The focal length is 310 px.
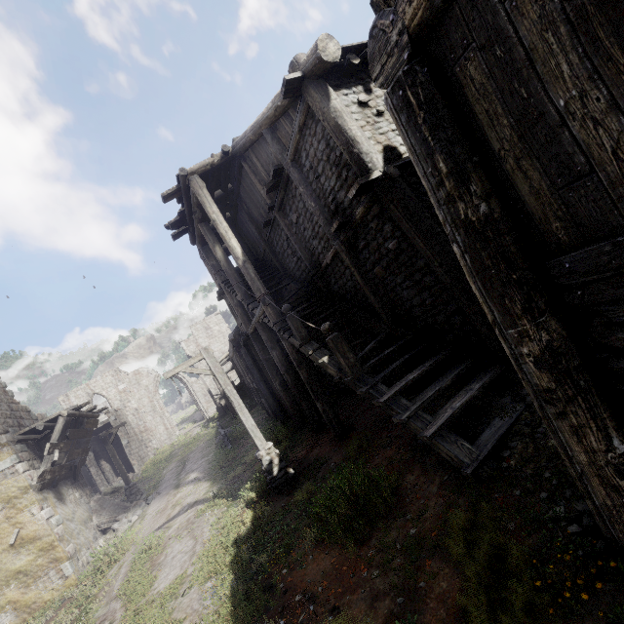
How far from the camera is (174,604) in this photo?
6.47 metres

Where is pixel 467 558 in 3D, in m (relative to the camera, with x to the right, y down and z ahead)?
(1.75, 2.77, 3.52)

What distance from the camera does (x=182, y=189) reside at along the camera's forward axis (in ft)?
38.0

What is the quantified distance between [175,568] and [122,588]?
223 centimetres

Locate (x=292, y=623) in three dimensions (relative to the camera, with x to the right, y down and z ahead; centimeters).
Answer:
(-28, 442, 443)

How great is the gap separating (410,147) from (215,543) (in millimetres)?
9655

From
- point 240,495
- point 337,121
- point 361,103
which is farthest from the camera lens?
point 240,495

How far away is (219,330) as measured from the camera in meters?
40.2

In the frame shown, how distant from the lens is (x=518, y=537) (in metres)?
3.50

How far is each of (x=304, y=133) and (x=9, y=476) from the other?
16.5m

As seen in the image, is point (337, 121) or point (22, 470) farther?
point (22, 470)

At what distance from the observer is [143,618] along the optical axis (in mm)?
6586

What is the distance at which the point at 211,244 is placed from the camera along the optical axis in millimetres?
12961

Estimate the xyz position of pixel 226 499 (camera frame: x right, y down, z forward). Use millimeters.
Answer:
(-2999, 6598, 10969)

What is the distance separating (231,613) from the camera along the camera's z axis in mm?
5289

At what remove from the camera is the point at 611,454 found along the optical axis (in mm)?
2506

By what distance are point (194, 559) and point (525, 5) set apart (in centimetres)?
1093

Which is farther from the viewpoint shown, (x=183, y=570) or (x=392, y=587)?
(x=183, y=570)

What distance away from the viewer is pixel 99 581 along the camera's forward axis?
1016cm

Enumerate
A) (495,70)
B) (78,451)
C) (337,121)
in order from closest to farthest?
(495,70) → (337,121) → (78,451)

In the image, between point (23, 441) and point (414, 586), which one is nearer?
point (414, 586)

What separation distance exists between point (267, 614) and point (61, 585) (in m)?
12.2

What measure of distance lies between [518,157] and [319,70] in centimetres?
593
